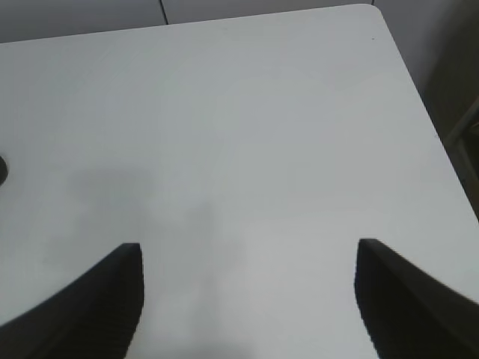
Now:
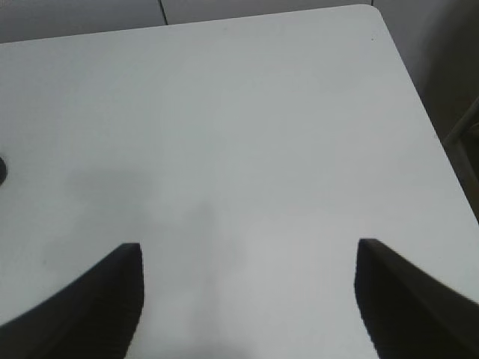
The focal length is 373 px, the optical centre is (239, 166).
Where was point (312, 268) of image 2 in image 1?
[312, 268]
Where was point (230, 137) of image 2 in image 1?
[230, 137]
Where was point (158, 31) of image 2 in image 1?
[157, 30]
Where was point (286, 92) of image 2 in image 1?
[286, 92]
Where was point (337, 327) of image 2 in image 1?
[337, 328]
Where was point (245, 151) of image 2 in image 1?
[245, 151]
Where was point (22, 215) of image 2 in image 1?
[22, 214]
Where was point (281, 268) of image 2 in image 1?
[281, 269]
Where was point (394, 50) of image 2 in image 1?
[394, 49]
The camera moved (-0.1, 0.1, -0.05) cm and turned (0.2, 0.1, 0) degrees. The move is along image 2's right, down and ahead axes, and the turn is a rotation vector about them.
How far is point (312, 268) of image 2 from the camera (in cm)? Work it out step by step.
Match in image 1: (312, 268)
Lens distortion: small
Without the rotation = (312, 268) rotated by (-0.2, -0.1, 0) degrees = (311, 269)
Disparity in x = 311 − 312 = -1 px, too small to triangulate
Estimated depth ≈ 35.1 cm
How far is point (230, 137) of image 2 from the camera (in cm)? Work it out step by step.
Match in image 1: (230, 137)
Lens distortion: small
Without the rotation = (230, 137) rotated by (-0.2, -0.1, 0) degrees = (229, 138)
Disparity in x = 229 − 230 = -1 px, too small to triangulate
Estimated depth ≈ 44.6 cm
